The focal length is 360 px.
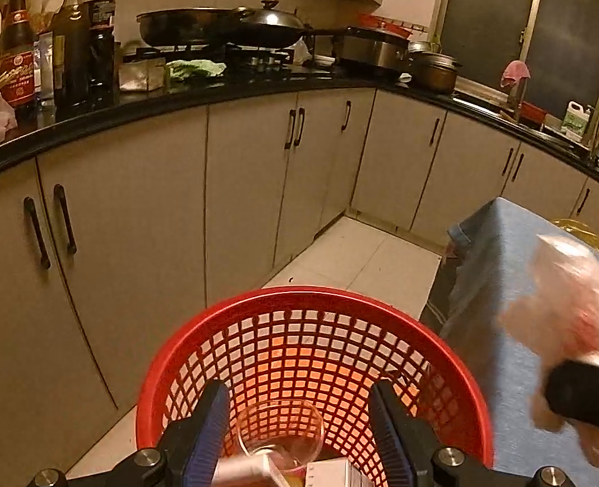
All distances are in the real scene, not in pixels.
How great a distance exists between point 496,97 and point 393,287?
1.372 m

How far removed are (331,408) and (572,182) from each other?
1.646 metres

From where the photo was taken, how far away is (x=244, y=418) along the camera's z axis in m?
0.266

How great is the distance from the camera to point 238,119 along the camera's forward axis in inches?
32.30

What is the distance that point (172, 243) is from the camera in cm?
77.7

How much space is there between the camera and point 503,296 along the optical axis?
0.308 m

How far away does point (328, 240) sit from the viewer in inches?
68.29

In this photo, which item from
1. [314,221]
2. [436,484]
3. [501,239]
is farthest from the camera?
[314,221]

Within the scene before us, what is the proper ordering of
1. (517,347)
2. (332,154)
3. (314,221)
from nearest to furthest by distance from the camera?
(517,347) < (332,154) < (314,221)

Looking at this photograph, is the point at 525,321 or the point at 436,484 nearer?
the point at 436,484

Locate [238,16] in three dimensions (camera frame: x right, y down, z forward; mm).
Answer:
(-162, -626, 813)

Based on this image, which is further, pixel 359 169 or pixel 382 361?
pixel 359 169

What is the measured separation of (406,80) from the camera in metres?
1.860

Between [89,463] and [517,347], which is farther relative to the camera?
[89,463]

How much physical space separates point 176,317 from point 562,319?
3.006 feet

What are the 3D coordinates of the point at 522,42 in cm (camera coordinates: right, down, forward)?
(131.1, -127.4, 156.7)

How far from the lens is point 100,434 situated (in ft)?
2.339

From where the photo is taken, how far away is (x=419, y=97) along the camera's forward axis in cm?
152.1

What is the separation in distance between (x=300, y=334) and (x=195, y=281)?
709 millimetres

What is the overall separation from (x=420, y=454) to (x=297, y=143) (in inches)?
43.87

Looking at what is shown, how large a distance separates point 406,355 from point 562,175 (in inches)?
62.77

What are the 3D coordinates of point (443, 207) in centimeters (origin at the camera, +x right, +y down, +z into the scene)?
(71.8, -19.7, 167.3)

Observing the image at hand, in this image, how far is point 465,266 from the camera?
53.3 centimetres
